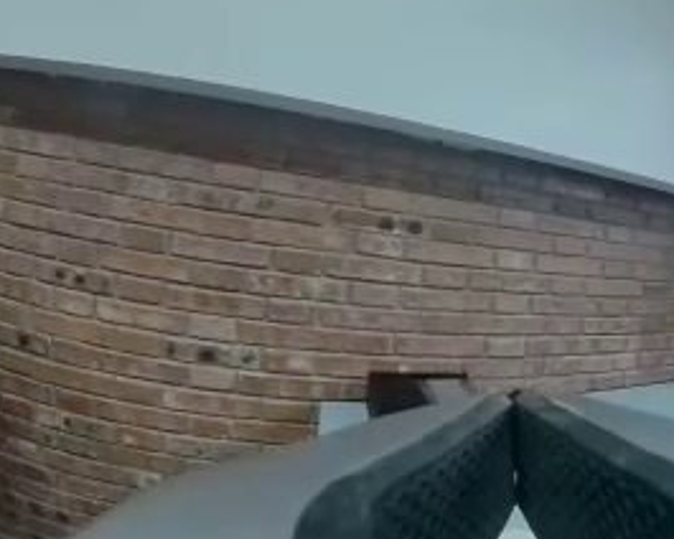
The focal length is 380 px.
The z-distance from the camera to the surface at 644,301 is 37.4 inches.
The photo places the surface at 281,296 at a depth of 37.7 inches.
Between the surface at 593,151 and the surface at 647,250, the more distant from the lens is the surface at 647,250.
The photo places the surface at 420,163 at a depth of 37.0 inches.
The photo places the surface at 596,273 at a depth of 37.3 inches.
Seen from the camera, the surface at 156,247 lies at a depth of 37.6 inches.
